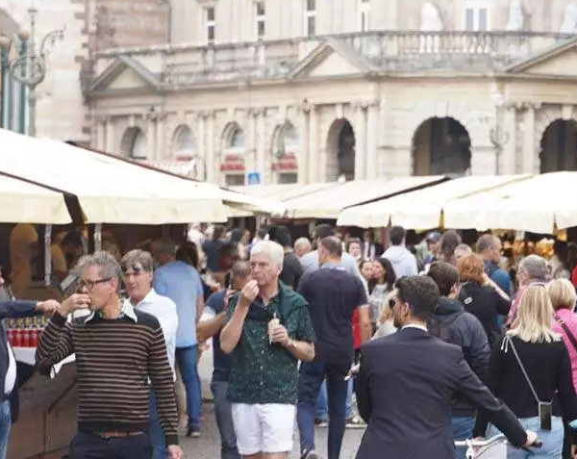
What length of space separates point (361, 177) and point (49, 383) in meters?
54.3

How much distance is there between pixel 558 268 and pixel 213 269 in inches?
485

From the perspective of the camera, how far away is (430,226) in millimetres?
30360

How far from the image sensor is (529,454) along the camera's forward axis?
441 inches

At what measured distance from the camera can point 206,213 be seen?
61.8 feet

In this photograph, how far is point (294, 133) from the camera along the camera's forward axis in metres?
73.8

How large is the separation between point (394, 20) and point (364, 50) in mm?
4290

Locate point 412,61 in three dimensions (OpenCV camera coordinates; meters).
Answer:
(3.91, -5.33, 70.91)

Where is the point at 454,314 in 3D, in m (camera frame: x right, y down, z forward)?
(0.93, 0.48, 12.60)

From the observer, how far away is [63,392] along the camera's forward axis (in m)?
16.7

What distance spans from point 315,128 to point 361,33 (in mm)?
3897

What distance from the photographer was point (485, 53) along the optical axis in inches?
2771

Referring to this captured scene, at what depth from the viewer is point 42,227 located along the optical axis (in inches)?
936

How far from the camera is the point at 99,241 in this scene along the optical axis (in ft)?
84.8

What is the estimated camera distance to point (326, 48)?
71.7 m

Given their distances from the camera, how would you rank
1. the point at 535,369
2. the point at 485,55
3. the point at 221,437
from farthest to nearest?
the point at 485,55, the point at 221,437, the point at 535,369

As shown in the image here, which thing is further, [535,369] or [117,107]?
[117,107]

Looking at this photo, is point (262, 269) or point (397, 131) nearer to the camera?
point (262, 269)

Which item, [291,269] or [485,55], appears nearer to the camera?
[291,269]

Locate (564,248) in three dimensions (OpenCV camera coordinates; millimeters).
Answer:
(4068, 282, 32952)

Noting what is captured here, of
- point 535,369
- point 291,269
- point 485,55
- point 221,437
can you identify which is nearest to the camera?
point 535,369

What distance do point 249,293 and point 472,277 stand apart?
13.4 ft

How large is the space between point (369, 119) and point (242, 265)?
56812mm
